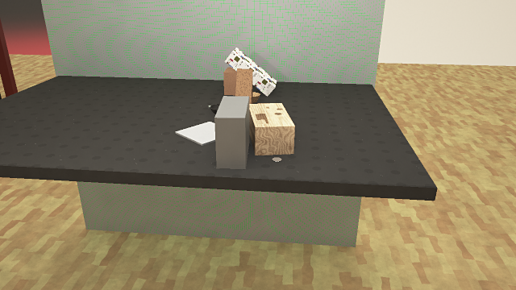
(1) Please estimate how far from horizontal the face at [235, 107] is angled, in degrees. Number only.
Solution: 0
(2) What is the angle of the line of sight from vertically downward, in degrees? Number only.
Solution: 67
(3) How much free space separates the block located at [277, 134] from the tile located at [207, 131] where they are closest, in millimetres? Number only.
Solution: 28
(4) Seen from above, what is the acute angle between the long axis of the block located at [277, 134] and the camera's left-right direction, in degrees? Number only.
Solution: 83
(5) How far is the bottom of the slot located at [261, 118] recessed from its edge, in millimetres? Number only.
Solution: 14
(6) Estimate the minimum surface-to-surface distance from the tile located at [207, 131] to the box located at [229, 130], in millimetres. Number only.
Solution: 14
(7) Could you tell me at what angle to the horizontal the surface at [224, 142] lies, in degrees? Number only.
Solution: 90
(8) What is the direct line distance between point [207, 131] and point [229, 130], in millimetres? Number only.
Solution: 219
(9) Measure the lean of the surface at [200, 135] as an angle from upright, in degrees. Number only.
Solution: 90
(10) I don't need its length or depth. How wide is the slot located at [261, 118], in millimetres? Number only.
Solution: 23
